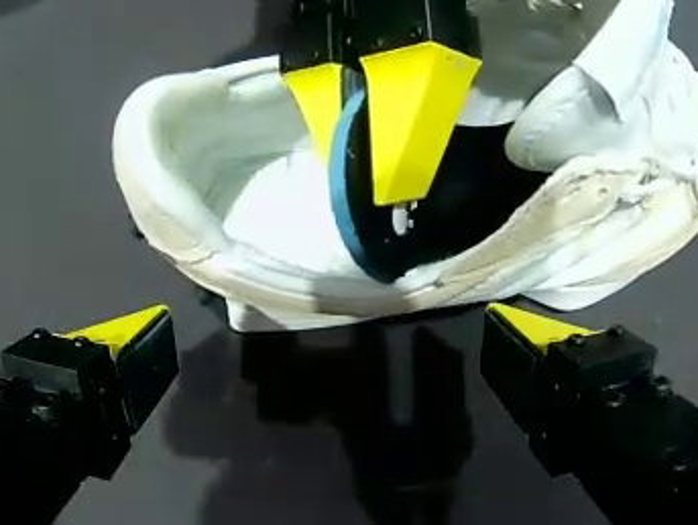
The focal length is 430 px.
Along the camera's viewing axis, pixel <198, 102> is 11.1 centimetres out.
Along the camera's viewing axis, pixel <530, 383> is 9.4 centimetres out.
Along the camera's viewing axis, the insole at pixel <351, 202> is 10.0 centimetres out.
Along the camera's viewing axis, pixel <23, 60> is 22.9 centimetres out.
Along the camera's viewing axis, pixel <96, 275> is 20.2 centimetres out.
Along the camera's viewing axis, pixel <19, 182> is 21.2 centimetres out.
